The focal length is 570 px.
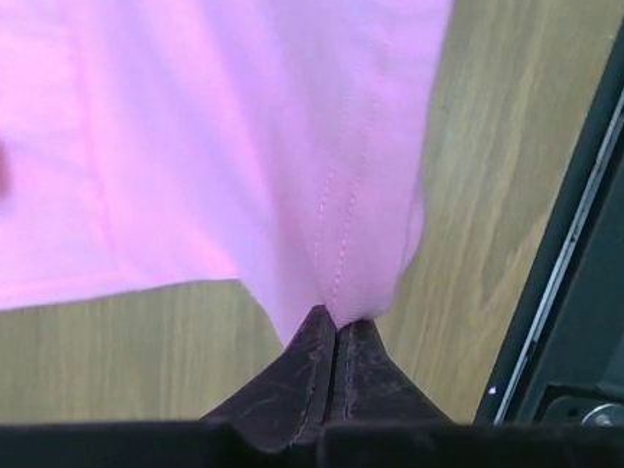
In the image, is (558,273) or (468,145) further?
(558,273)

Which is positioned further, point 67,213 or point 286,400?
point 67,213

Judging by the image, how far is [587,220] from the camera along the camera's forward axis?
0.843 ft

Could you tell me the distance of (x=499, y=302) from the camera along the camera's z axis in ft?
0.883

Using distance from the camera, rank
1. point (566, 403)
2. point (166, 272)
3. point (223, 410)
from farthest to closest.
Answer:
point (566, 403) > point (166, 272) > point (223, 410)

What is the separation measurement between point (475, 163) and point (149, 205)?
5.56 inches

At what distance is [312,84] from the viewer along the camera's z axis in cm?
21.9

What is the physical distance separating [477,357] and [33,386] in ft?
0.728

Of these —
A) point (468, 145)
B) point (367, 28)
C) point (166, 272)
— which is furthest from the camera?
point (166, 272)

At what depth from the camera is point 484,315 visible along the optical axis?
0.272 m

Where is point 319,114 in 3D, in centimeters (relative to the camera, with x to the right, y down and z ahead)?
(0.3, -4.5, 21.8)

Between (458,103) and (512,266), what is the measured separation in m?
0.083

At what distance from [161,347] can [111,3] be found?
0.152 meters

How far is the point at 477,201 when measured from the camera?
24.9 centimetres

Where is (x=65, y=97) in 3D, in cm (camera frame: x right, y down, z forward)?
(-9.6, -5.3, 23.2)

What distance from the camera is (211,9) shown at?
21.8 centimetres

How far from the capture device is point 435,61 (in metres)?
0.224

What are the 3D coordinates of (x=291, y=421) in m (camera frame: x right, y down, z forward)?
(-0.003, 0.025, 0.075)

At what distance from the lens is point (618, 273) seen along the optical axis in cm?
26.2

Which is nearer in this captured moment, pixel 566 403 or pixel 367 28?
pixel 367 28

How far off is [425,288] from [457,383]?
0.061m

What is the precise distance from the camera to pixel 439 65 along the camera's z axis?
0.227 meters

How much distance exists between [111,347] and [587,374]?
0.243 metres
